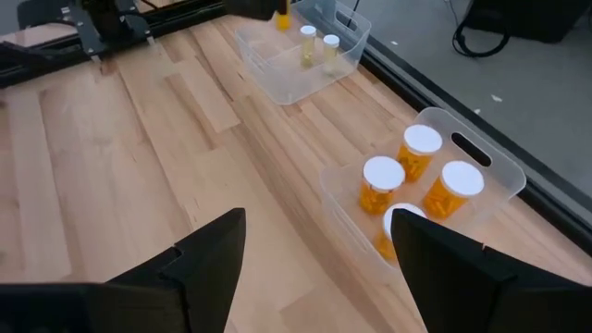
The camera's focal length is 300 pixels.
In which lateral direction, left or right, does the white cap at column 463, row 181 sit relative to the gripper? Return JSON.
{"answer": "right"}
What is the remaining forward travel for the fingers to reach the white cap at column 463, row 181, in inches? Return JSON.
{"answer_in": 8.2}
